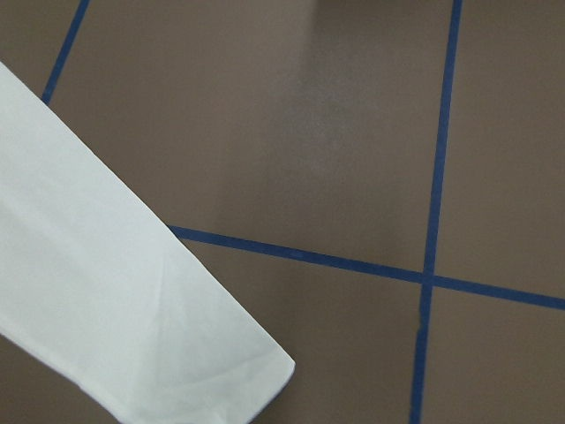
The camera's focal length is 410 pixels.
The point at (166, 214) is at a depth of 385 mm.
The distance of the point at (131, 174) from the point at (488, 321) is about 356 mm.
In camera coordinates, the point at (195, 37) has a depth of 434 mm.
